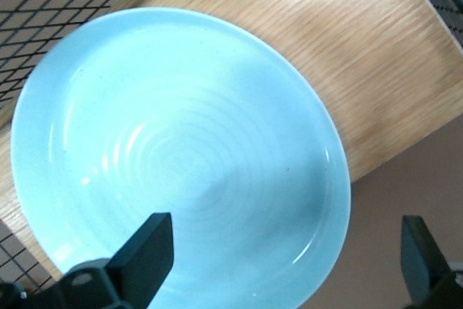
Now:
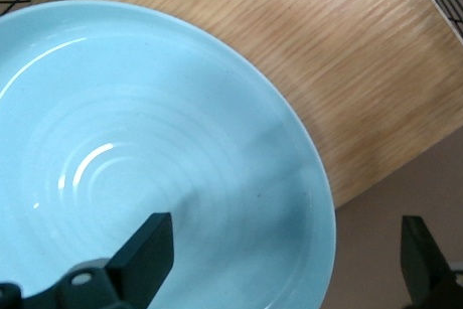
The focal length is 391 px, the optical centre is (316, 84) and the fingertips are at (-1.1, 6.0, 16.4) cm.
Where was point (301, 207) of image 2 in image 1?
[321, 183]
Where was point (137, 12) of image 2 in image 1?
[196, 17]
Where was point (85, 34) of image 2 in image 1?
[151, 34]
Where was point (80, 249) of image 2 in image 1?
[139, 210]
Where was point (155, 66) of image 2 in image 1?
[207, 61]
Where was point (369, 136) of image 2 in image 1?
[381, 122]
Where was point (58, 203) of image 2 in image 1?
[124, 171]
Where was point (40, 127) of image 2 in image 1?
[112, 107]
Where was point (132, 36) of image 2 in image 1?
[190, 36]
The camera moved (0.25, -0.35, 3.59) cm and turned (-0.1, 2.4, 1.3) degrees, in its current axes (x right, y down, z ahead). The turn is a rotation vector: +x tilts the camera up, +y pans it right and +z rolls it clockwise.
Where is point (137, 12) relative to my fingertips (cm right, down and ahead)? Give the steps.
In image 1: (196, 17)
Lens distortion: small
Corrected for the turn = (196, 17) rotated by (0.1, -2.4, -1.3) degrees = (176, 18)
Disparity in x = 176 - 137 = 39 px
Pixels from centre = 176 - 316 = -140 px
Depth = (focal length * move right - pixels from centre * move ahead) / disparity = (391 * 0.25 - (-140) * 3.59) / 39 = (97.75 - (-502.6)) / 39 = 600.35 / 39 = 15.4 cm
Right of the camera = (x - centre x) * depth / focal length = (137 - 316) * 15.4 / 391 = -7.1 cm
Down from the camera = (y - centre y) * depth / focal length = (12 - 84) * 15.4 / 391 = -2.8 cm
Offset = (right, down, depth) - fingertips = (-7.1, -2.8, 15.4) - (-1.1, 6.0, 16.4) = (-6.0, -8.8, -1.0) cm
Between the fingers? no
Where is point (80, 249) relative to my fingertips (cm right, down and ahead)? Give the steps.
In image 1: (139, 210)
Lens distortion: small
Corrected for the turn = (139, 210) rotated by (0.1, -2.4, -1.3) degrees = (122, 216)
Disparity in x = 122 - 80 = 42 px
Pixels from centre = 122 - 316 = -194 px
Depth = (focal length * move right - pixels from centre * move ahead) / disparity = (391 * 0.25 - (-194) * 3.59) / 42 = (97.75 - (-696.46)) / 42 = 794.21 / 42 = 18.9 cm
Right of the camera: about -11.6 cm
Down from the camera: about 8.1 cm
Offset = (right, down, depth) - fingertips = (-11.6, 8.1, 18.9) - (-1.1, 6.0, 16.4) = (-10.5, 2.1, 2.5) cm
Between the fingers? no
